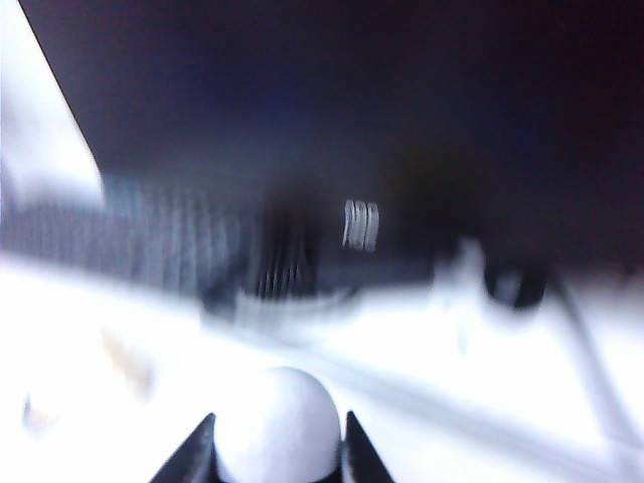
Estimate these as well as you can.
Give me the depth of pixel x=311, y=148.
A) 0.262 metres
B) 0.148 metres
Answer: A
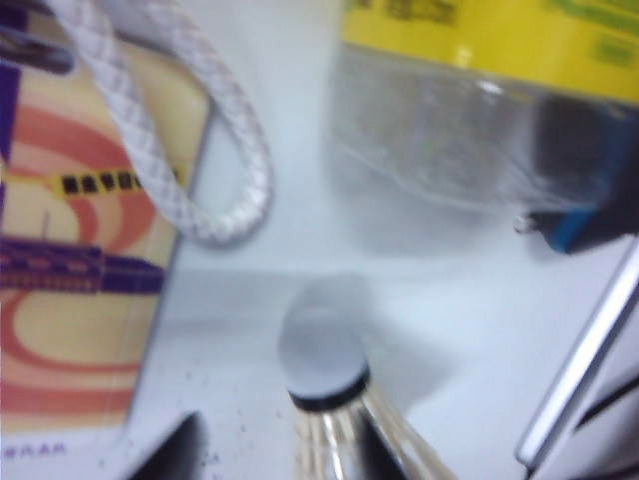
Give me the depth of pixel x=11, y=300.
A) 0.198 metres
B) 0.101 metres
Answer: B
